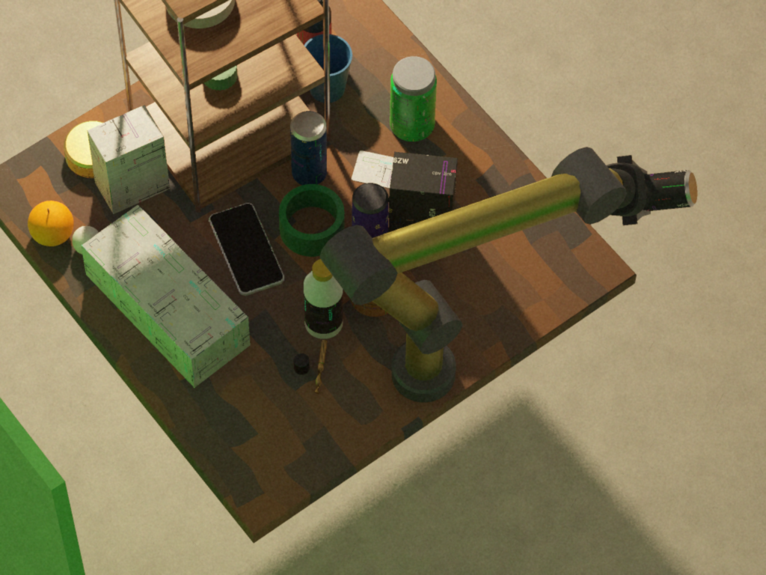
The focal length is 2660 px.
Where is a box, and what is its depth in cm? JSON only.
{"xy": [166, 296], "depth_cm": 380.3}
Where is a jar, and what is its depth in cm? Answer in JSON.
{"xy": [413, 99], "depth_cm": 393.4}
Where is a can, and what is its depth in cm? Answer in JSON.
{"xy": [371, 209], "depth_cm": 382.3}
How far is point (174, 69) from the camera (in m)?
3.701
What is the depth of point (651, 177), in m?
3.792
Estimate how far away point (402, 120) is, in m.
3.988
